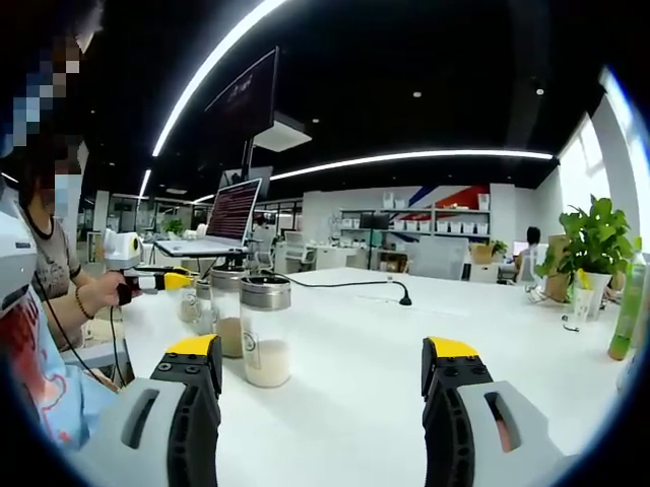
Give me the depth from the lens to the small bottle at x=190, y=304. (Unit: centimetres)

31.9

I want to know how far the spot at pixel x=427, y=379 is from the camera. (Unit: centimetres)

8.0

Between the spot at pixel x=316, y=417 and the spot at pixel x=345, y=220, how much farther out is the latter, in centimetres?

556.5

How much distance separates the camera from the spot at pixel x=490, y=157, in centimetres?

313.0

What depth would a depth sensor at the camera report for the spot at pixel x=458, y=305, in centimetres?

52.2

